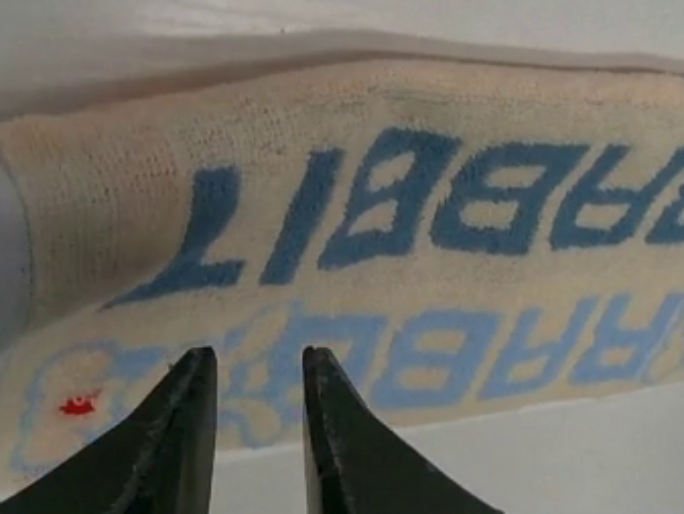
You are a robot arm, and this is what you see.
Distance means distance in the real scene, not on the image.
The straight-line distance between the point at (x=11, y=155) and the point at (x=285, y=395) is 4 inches.
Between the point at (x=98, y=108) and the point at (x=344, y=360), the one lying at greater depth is the point at (x=344, y=360).
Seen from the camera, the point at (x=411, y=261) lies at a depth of 9 inches.
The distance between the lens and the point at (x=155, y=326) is 8 inches.
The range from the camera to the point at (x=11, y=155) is 6 inches.
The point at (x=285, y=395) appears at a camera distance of 9 inches.
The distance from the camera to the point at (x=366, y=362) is 10 inches.
